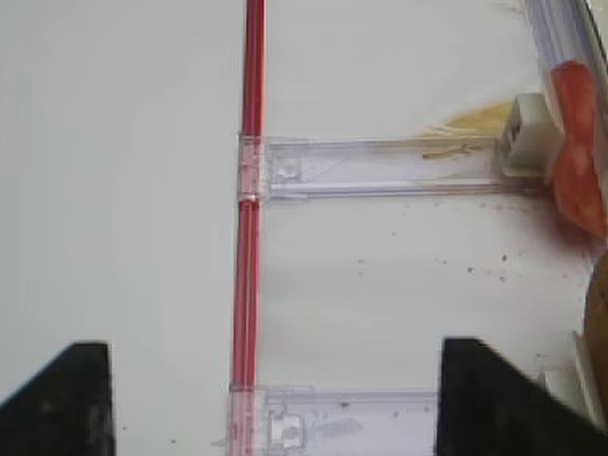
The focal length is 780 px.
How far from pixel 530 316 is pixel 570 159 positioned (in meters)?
0.07

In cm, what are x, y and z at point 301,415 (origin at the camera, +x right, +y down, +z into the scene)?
(-0.1, 7.5, 31.7)

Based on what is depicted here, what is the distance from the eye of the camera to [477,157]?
0.38 m

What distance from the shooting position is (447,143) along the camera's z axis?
1.271ft

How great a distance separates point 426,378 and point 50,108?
231 mm

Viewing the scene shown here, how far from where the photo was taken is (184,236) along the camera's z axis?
359 millimetres

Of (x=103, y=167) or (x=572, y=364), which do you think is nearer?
(x=572, y=364)

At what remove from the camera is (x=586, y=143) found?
33.8cm

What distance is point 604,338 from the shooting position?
27.9 centimetres

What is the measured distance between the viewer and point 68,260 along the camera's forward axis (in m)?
0.35

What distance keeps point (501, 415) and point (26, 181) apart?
32.4 centimetres

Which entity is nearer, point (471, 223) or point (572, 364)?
point (572, 364)

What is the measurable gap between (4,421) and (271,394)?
0.24m

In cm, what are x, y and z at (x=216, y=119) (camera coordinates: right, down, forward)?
(-4.4, -5.5, 39.5)

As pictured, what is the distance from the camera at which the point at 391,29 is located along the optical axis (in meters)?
0.43

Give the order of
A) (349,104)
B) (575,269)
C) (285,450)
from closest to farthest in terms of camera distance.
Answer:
(285,450) → (575,269) → (349,104)

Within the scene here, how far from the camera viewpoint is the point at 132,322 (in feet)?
1.10

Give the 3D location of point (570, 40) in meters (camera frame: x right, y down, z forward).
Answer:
(0.142, -0.100, 0.425)

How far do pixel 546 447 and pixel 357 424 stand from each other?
23.6cm

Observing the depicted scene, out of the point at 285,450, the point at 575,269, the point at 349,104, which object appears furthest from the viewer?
the point at 349,104

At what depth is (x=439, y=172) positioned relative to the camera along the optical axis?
1.242 ft

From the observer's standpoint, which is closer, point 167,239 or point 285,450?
point 285,450

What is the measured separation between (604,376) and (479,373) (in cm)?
19.8
